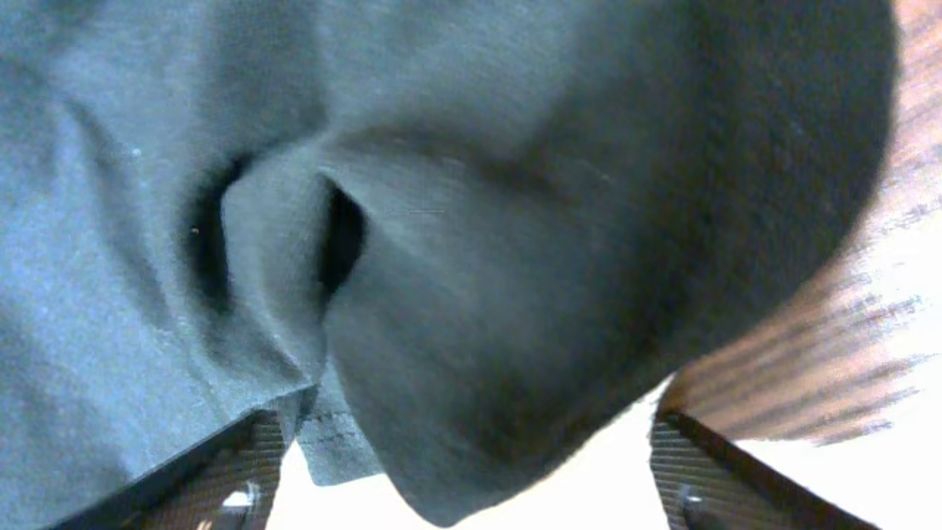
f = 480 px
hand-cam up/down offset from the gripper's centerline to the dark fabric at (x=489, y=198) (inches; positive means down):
-2
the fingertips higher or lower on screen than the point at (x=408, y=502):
higher
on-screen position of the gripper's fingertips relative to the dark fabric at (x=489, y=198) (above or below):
below
